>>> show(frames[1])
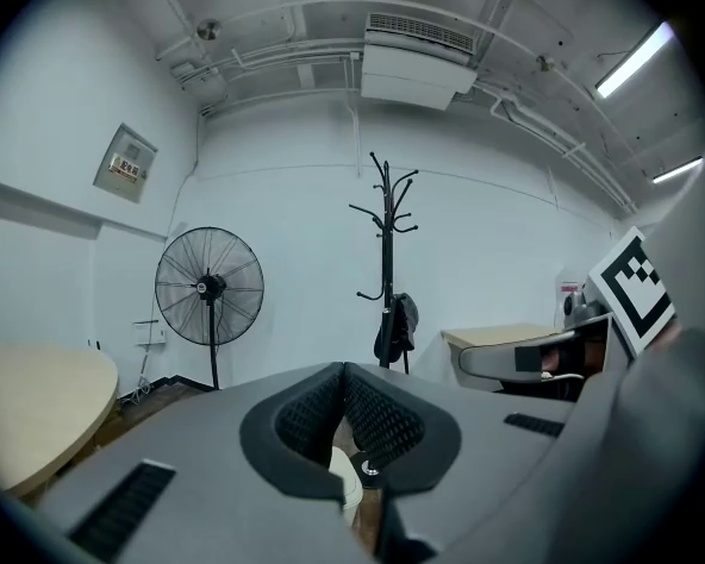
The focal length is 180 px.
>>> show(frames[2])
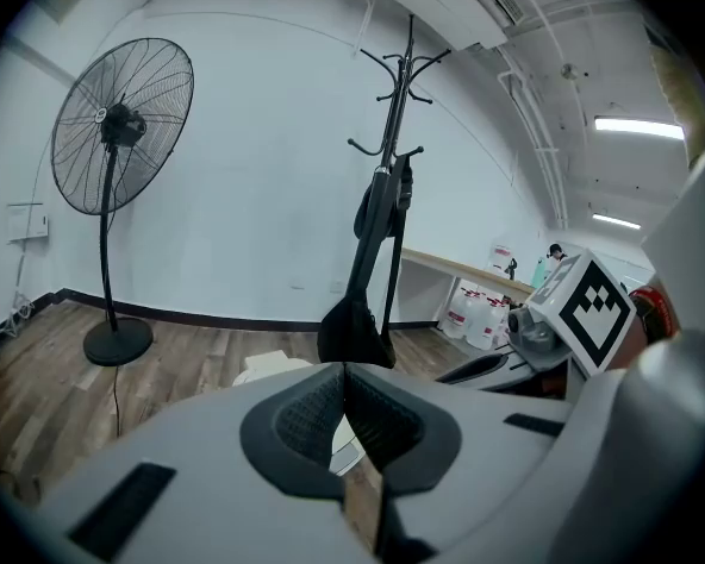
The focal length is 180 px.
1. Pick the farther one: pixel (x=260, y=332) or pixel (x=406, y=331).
pixel (x=406, y=331)
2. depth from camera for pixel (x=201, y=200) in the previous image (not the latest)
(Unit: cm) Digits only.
136
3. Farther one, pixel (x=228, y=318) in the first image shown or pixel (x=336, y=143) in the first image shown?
pixel (x=336, y=143) in the first image shown
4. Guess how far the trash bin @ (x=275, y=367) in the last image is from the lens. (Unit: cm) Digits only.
40
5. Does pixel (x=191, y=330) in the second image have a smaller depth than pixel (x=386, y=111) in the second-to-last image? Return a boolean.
true
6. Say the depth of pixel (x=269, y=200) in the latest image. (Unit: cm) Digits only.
92
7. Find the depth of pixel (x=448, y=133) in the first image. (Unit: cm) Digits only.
149
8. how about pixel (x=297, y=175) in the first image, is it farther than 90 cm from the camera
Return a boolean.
true
